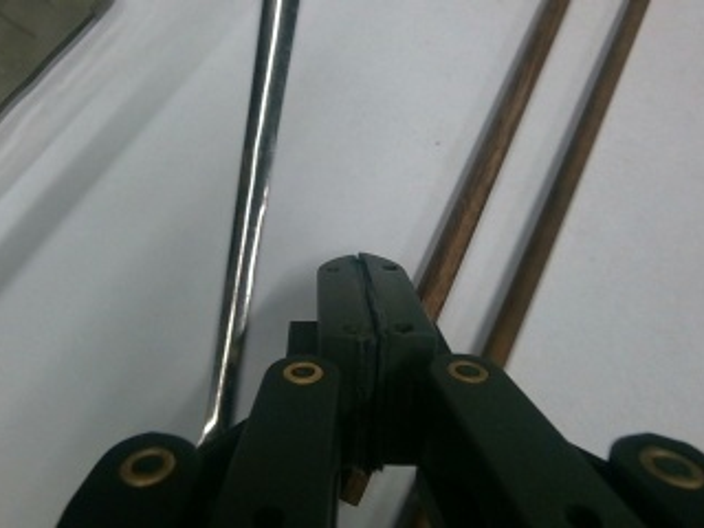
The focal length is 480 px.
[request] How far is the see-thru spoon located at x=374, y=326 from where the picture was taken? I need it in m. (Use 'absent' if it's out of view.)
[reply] absent
